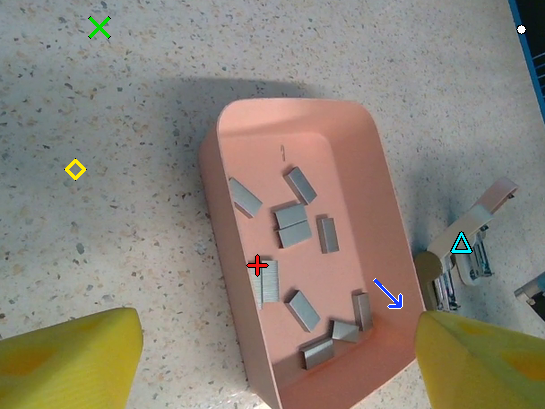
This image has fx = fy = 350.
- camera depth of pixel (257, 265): 22.2 centimetres
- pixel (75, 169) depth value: 17.8 centimetres
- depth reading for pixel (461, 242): 28.2 centimetres
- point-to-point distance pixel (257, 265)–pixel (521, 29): 71.4 centimetres
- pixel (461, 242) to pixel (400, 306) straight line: 7.8 centimetres
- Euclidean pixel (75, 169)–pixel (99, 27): 8.6 centimetres
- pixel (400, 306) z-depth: 25.6 centimetres
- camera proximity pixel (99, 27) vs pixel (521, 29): pixel (99, 27)
